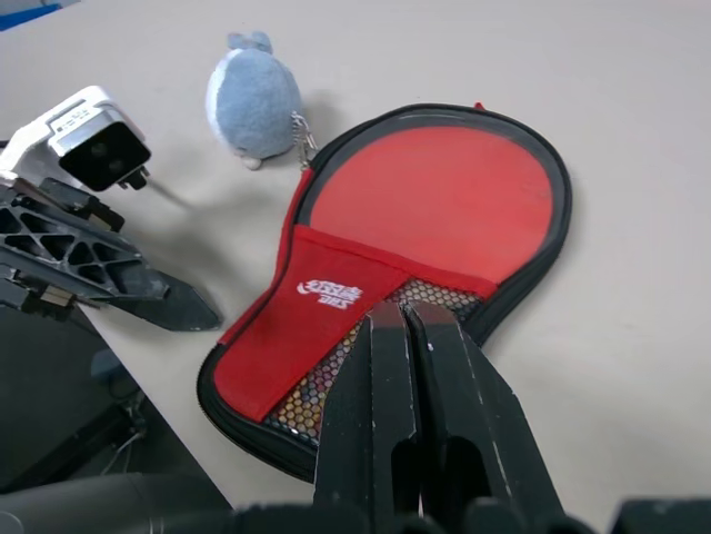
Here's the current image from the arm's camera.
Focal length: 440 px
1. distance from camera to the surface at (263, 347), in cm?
Depth: 22.1 cm.
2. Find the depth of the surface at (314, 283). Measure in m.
Around 0.244 m.
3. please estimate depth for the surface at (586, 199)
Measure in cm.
Close to 27.1 cm.
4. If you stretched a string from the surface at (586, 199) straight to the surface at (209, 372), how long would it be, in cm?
24.2 cm or so.
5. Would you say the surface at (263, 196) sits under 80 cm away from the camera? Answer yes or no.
Yes.
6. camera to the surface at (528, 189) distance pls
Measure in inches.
I'd estimate 10.5 in.
